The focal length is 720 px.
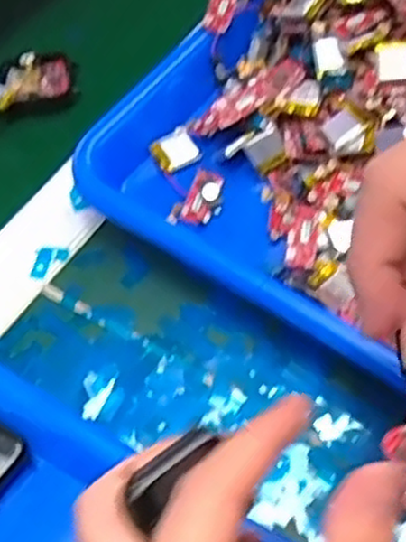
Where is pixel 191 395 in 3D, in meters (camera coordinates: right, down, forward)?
(-0.005, 0.058, 0.335)

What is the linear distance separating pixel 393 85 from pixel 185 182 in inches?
4.57

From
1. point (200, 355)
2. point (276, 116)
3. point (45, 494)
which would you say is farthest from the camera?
point (276, 116)

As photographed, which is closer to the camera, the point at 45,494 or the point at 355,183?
the point at 45,494

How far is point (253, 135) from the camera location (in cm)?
38.6

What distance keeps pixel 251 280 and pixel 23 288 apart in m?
0.12

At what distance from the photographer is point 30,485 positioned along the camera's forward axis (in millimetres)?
315

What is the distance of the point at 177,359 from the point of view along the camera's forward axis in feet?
1.13

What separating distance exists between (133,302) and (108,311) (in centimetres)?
1.3

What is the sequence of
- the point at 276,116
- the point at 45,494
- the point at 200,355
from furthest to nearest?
the point at 276,116
the point at 200,355
the point at 45,494

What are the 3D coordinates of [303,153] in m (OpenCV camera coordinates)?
(0.053, -0.059, 0.379)

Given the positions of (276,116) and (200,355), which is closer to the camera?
(200,355)

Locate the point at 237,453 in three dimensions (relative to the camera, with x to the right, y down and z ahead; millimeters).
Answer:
(10, 51, 197)

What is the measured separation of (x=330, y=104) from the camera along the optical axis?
379 millimetres

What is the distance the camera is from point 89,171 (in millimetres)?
372

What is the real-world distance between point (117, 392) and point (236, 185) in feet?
0.41

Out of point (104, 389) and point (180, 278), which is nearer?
point (104, 389)

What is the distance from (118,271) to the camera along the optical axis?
37.8 centimetres

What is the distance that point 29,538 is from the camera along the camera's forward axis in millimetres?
306

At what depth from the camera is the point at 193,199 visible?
0.38m

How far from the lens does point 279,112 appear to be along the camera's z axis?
0.39 meters

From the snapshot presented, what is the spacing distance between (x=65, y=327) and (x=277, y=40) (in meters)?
0.19
